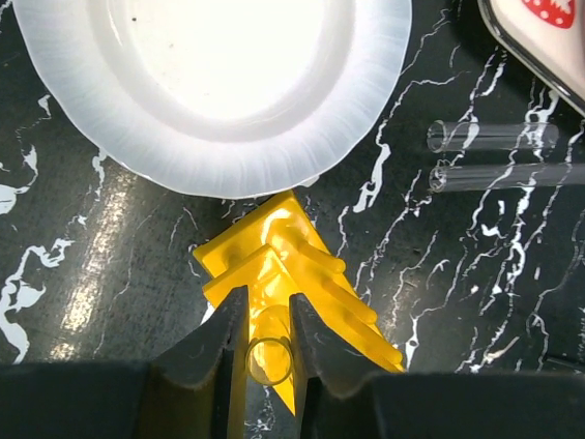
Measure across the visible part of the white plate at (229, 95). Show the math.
Physical span ≈ 18.0 cm
Opposite edges: (55, 96), (388, 96)
Apparent span = 388 - 55 = 333 px
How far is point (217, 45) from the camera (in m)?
0.241
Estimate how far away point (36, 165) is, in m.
0.242
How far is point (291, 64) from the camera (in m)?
0.250
